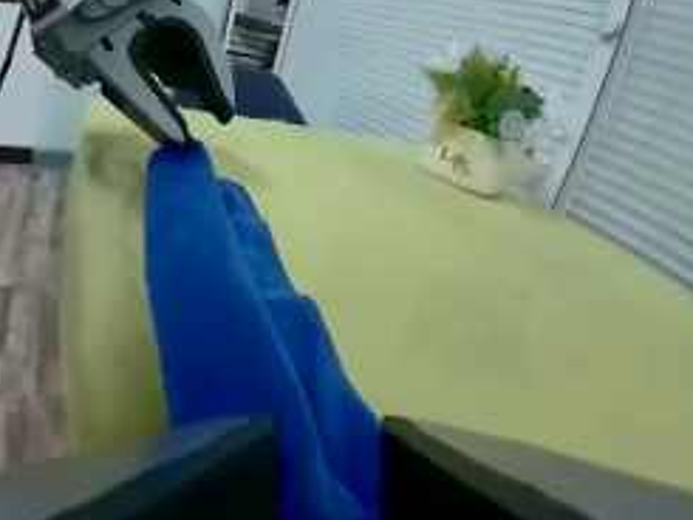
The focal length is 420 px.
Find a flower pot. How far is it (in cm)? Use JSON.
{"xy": [470, 162], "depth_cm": 53.7}
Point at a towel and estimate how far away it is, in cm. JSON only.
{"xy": [244, 346], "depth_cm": 13.6}
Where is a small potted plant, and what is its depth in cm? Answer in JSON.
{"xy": [490, 111], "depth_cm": 50.7}
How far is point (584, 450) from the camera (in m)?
0.165
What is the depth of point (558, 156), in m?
0.597
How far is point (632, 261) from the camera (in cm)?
46.7
